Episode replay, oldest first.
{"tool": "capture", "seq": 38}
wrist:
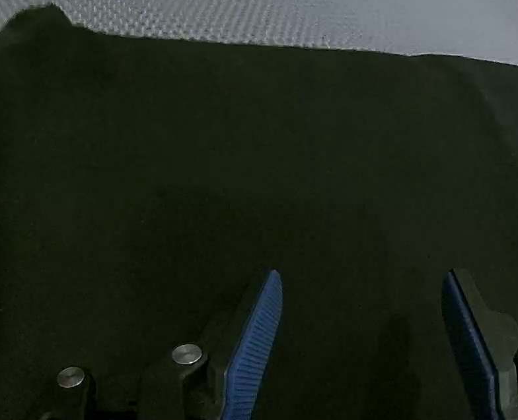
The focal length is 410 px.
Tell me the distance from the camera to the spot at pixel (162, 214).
0.15 metres from the camera.
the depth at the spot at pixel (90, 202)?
The camera is 0.14 metres from the spot at pixel (90, 202).
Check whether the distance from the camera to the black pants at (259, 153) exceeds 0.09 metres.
yes
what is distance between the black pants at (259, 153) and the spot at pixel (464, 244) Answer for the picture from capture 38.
About 0.10 metres.
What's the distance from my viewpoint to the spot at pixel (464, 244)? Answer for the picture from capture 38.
The depth is 0.18 metres.
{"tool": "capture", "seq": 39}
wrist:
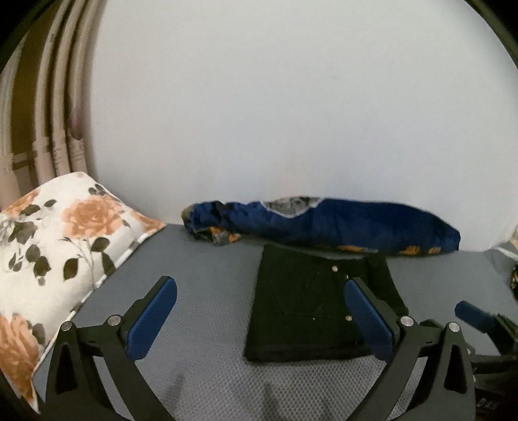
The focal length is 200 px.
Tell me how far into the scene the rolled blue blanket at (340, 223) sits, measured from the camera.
The depth is 0.44 metres.
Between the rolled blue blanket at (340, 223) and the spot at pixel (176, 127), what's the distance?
Looks like 0.51 metres.
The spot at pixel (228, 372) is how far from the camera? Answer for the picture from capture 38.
About 0.08 metres.
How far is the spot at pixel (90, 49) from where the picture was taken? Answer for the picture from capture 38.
Maybe 0.17 metres.
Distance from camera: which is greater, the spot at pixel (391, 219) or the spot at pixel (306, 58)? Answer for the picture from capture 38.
Farther: the spot at pixel (306, 58)
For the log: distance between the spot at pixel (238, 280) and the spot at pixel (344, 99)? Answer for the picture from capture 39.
Around 0.49 metres.
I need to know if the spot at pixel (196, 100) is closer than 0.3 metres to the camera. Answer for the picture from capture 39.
no
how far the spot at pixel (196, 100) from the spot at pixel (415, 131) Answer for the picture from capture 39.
Close to 0.60 metres.
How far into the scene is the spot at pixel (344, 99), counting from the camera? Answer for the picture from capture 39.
Maybe 0.39 metres.
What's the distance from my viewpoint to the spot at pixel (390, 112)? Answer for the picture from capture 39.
Estimated at 0.38 metres.
